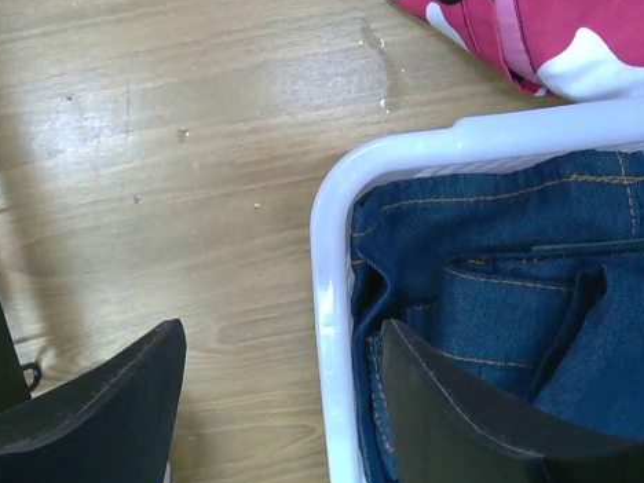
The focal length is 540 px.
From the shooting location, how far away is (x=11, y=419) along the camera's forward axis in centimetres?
8.1

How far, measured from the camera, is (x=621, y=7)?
25.6cm

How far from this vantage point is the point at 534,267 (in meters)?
0.235

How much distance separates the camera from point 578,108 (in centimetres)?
22.0

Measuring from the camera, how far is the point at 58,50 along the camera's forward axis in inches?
11.81

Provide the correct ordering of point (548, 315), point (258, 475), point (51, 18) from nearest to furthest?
point (548, 315)
point (51, 18)
point (258, 475)

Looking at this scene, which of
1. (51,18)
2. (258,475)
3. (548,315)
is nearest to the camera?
(548,315)

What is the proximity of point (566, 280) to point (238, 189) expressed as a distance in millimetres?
183

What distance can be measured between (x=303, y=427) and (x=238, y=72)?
0.227 metres

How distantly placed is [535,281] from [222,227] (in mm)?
179

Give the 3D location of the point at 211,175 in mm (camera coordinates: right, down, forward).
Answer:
(-66, -39, 318)

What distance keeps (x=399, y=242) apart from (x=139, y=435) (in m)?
0.184

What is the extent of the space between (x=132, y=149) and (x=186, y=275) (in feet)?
0.267

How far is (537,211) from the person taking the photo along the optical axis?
0.781ft

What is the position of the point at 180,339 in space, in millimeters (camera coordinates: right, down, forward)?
(-38, 26, 144)

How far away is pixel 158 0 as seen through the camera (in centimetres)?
29.8

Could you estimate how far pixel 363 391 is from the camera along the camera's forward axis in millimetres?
246

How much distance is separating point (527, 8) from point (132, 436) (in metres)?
0.257

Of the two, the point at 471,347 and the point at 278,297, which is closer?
the point at 471,347

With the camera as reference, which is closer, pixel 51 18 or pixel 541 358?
pixel 541 358

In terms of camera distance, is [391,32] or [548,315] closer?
[548,315]

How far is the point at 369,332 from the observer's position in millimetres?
248

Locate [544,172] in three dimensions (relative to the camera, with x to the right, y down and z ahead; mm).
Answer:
(98, -30, 243)
